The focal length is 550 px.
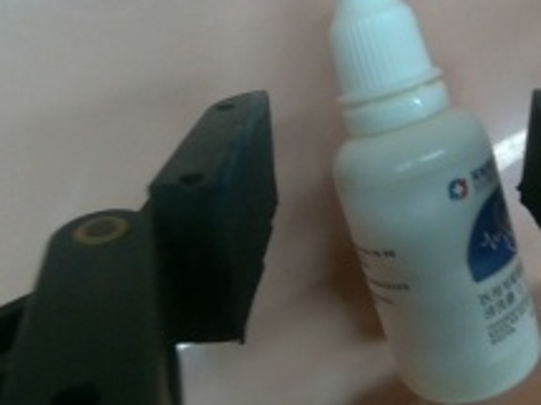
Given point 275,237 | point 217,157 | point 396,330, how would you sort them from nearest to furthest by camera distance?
point 217,157 < point 396,330 < point 275,237

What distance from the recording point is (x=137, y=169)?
11.9cm

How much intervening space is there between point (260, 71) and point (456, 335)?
0.065 metres

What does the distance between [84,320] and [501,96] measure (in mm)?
95

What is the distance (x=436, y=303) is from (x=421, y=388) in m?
0.021

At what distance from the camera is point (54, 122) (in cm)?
11.7

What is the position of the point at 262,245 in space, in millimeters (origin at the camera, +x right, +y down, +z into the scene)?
(-1, 7, 92)

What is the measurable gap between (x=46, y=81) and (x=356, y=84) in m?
0.062

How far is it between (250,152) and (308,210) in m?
0.039

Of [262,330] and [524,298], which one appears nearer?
[524,298]

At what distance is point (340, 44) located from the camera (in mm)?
94

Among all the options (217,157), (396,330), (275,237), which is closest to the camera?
(217,157)

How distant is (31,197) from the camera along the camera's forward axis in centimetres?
12.0

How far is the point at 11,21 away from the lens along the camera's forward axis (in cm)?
11.2

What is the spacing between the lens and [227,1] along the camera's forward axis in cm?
11.1

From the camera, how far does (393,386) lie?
133 millimetres

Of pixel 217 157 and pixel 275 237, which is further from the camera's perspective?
pixel 275 237

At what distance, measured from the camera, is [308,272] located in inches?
4.94

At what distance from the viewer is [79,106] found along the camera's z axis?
0.116 metres

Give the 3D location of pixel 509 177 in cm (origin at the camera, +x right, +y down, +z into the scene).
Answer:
(5.5, -0.6, 11.9)

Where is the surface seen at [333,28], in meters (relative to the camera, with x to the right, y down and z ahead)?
(0.011, -0.031, 0.095)
